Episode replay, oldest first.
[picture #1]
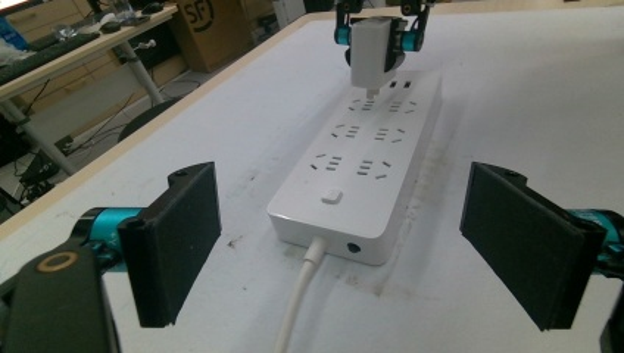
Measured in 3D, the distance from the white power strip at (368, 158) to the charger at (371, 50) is 3.4 inches.
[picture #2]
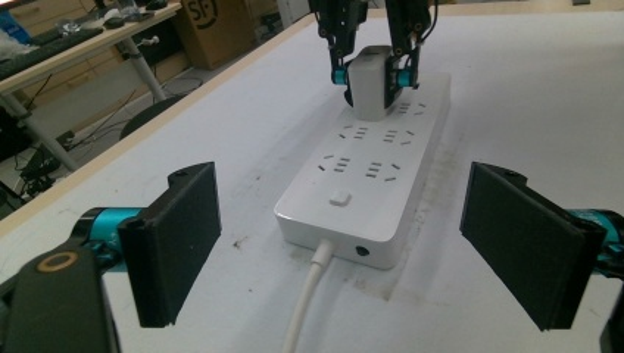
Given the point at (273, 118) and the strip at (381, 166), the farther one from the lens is the point at (273, 118).
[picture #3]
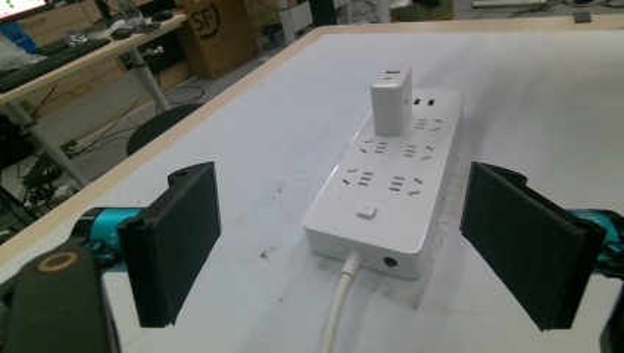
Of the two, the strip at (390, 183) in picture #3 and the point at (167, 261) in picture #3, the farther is the strip at (390, 183) in picture #3.
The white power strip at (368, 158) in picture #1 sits 9.7 inches from the camera.
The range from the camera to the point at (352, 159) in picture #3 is 11.0 inches.
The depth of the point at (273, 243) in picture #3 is 10.4 inches.
